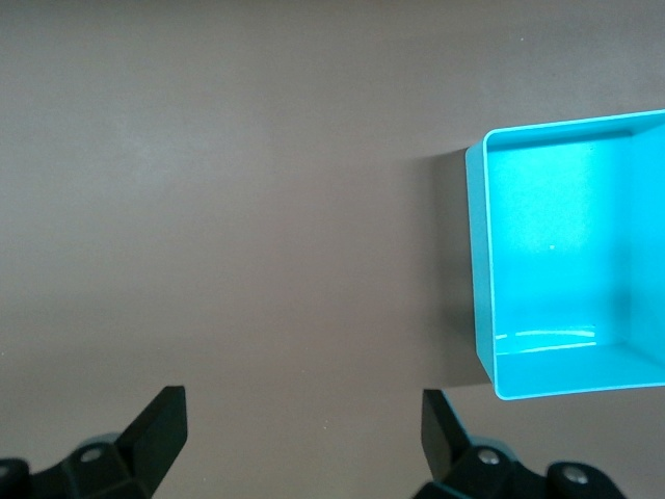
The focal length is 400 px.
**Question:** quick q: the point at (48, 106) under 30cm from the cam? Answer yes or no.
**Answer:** no

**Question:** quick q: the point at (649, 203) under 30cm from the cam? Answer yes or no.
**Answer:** no

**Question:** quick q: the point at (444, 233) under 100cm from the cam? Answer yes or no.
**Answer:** yes

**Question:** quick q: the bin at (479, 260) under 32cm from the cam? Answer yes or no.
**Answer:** no

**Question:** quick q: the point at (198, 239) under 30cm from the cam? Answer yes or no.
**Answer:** no

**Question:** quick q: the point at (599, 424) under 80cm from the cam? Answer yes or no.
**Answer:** yes

